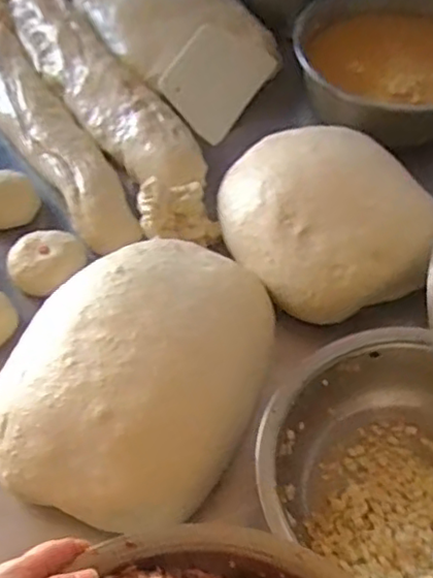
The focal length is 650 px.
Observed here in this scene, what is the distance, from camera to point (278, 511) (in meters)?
0.515

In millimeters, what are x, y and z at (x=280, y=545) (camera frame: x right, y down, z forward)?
(49, 195, 471)

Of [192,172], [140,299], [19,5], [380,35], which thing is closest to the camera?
[140,299]

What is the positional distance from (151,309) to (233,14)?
1.576 feet

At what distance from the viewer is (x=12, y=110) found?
900 mm

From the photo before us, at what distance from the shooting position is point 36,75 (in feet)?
2.982

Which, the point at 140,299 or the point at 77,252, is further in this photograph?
the point at 77,252

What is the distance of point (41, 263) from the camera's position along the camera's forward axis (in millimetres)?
722

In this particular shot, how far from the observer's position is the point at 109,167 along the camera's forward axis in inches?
32.42

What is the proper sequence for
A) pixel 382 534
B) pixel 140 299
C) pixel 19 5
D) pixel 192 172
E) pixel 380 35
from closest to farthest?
1. pixel 382 534
2. pixel 140 299
3. pixel 192 172
4. pixel 380 35
5. pixel 19 5

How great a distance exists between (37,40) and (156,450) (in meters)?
0.657

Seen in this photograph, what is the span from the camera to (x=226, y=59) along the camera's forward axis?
922mm

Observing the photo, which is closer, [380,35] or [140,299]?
[140,299]

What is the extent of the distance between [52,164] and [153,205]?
0.158m

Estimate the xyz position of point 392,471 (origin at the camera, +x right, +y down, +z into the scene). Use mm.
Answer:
(167, 173, 595)

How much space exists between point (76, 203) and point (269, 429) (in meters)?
0.383

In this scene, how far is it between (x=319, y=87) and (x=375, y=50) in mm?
109

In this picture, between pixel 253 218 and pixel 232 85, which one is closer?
pixel 253 218

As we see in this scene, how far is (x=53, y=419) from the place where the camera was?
55.0cm

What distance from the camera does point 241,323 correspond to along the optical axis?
62.7cm

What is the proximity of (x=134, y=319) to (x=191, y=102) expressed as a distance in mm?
455

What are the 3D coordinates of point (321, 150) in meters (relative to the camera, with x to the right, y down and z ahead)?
(0.114, -0.145, 0.744)

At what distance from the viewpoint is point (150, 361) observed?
57.2 centimetres
